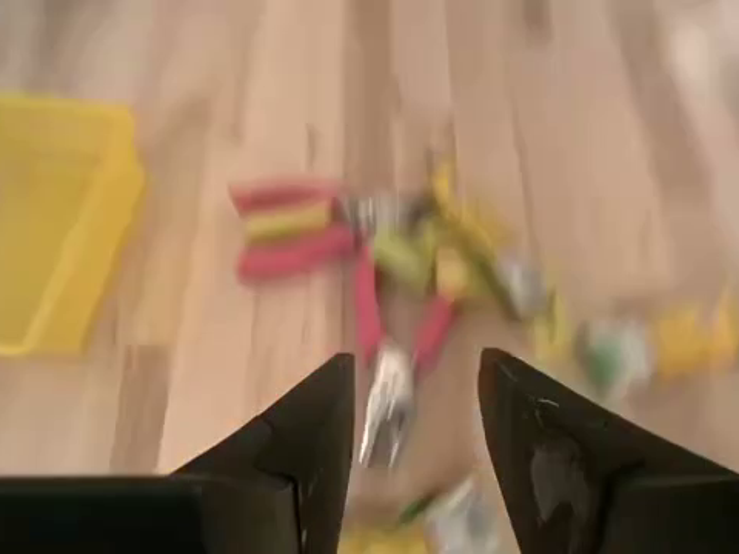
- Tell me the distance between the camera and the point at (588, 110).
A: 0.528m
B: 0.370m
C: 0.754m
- B
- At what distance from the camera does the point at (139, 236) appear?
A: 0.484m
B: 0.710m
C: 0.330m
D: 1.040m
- C
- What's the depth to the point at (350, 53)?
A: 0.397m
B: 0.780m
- A
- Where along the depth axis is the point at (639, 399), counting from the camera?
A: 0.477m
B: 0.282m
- B
